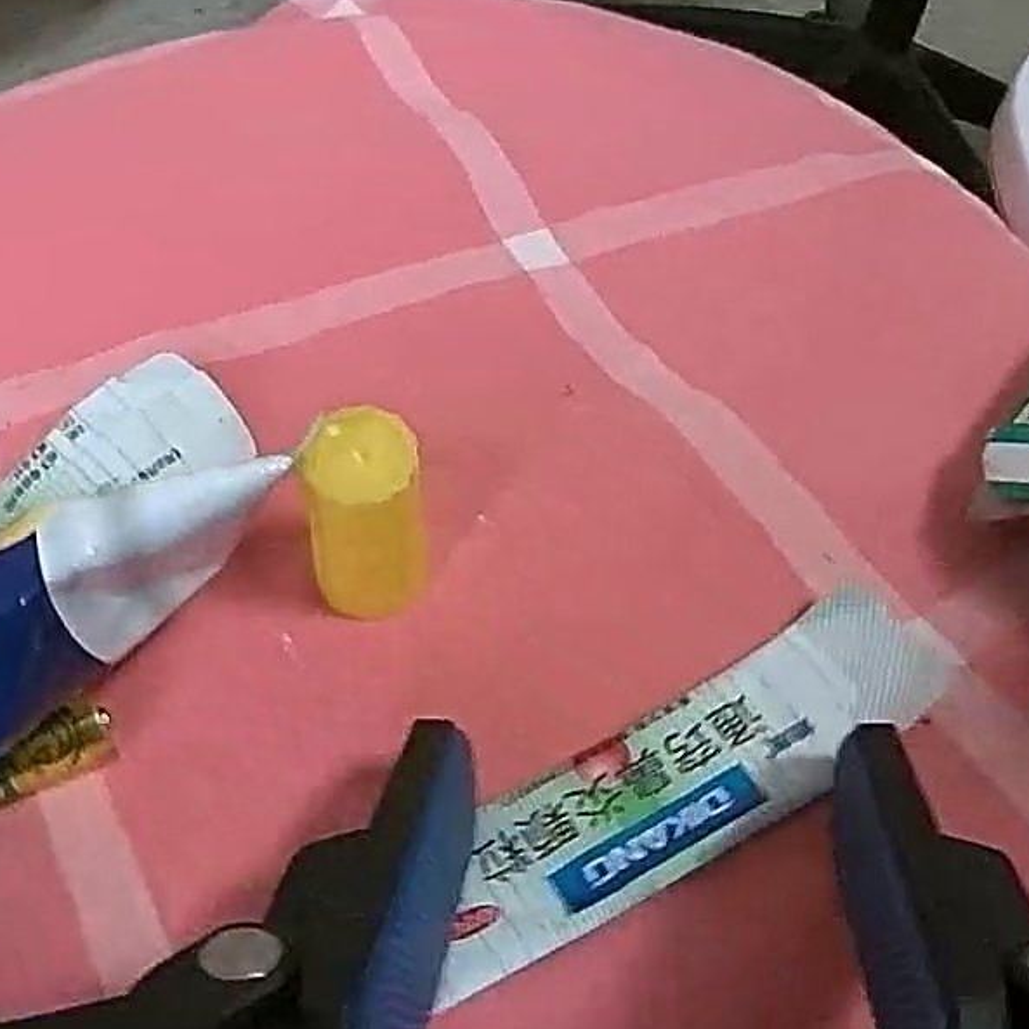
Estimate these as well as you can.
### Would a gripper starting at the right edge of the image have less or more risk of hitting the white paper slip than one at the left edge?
Less.

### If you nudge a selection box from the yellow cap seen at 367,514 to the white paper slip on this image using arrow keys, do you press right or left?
Left.

